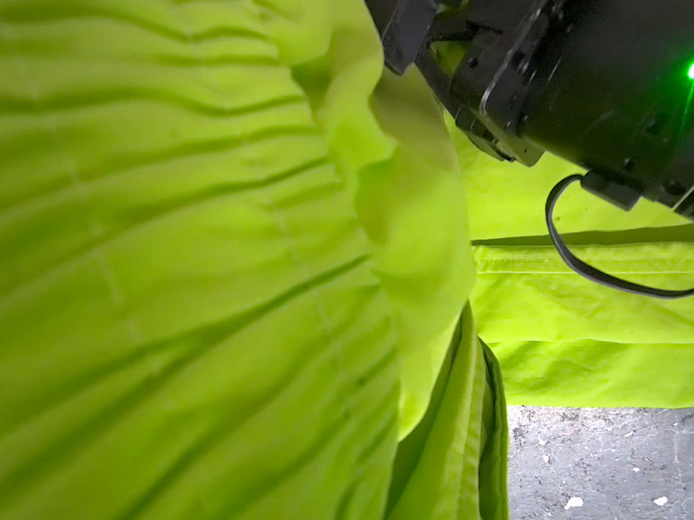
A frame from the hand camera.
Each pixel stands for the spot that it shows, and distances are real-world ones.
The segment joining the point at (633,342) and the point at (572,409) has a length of 58 mm.
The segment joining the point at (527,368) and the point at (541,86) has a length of 184 mm.
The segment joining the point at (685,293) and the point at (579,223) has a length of 57 mm.
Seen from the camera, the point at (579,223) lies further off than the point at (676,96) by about 127 mm.
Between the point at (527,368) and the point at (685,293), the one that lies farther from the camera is the point at (527,368).
